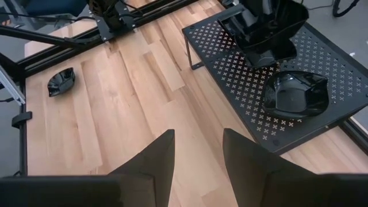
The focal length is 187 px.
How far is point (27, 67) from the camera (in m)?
0.639
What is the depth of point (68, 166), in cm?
46.5
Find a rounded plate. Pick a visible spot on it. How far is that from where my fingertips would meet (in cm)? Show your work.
Where the fingertips would meet: at (200, 136), depth ≈ 10.9 cm
Rounded plate: at (296, 95), depth ≈ 30.0 cm
Forward = object depth - fingertip depth = 30.0 - 10.9 = 19.1 cm
Right of the fingertips ≈ 17.4 cm
Down from the fingertips ≈ -3.4 cm
Straight-line distance = √(forward² + right² + down²) = √(19.1² + 17.4² + (-3.4)²) = 26.1 cm
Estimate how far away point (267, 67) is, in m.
0.349
